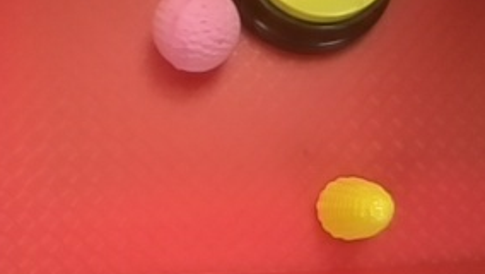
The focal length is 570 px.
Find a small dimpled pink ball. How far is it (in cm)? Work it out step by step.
Location: (197, 28)
Edges: (152, 28), (239, 28)
Span in pixels = 239 - 152 = 87 px
Real span ≈ 4.1 cm
Distance from the camera = focal length × real span / span in pixels = 570 × 4.1 / 87 = 26.9 cm
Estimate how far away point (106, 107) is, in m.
0.286
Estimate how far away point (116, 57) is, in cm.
28.7
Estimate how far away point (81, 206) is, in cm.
28.3
